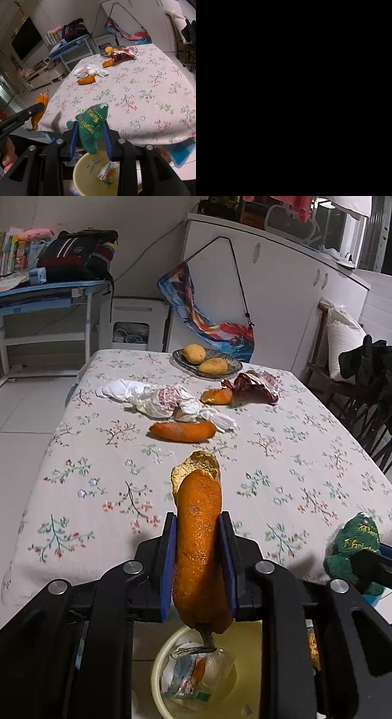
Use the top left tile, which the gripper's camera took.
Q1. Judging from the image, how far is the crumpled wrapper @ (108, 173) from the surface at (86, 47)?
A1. 1.646 metres

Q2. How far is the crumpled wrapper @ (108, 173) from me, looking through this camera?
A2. 0.360 metres

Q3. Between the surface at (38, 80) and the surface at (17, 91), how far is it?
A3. 2.663 metres

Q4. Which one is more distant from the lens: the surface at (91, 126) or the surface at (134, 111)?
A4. The surface at (134, 111)

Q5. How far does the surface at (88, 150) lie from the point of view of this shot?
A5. 0.104 metres

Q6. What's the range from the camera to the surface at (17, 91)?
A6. 3.145 metres

